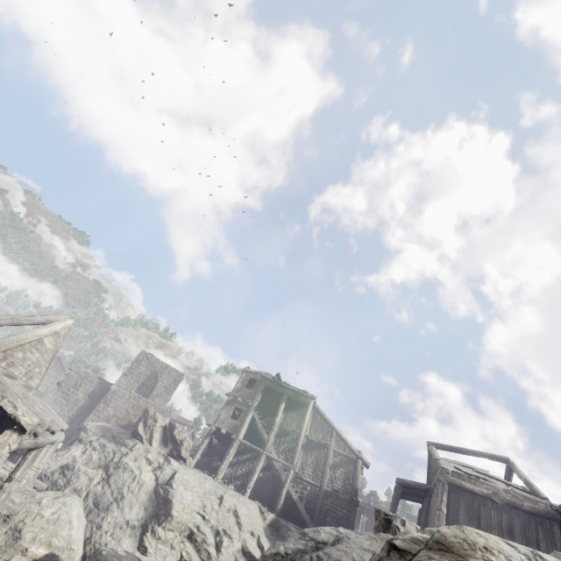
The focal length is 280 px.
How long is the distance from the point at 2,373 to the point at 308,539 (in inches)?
467

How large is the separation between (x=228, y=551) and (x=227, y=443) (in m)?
10.9

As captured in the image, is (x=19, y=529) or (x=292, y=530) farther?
(x=292, y=530)

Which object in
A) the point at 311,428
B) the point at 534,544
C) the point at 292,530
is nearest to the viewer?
the point at 534,544

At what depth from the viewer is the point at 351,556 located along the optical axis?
4289 millimetres

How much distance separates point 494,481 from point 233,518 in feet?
50.0

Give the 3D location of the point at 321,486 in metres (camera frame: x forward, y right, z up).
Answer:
(21.88, 3.18, -16.10)

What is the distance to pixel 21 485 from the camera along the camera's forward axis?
43.1ft

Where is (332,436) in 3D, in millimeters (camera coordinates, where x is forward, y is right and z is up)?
(24391, 4535, -13529)

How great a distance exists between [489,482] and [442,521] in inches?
154

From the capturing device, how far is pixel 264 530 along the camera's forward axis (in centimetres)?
1661

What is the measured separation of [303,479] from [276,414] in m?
5.23

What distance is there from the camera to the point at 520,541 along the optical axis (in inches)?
542

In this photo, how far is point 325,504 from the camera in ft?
69.6

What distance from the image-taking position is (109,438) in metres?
18.6

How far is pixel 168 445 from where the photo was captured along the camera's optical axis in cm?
1845

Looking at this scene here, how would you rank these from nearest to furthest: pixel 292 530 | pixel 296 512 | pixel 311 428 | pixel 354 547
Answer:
pixel 354 547 < pixel 292 530 < pixel 296 512 < pixel 311 428

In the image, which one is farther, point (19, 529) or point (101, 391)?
point (101, 391)

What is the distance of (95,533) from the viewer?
43.8ft

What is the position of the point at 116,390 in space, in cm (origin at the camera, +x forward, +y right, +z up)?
(3062, -1794, -1201)

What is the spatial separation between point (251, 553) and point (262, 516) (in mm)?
3095

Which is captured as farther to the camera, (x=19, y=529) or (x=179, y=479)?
(x=179, y=479)

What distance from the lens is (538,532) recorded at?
45.5ft
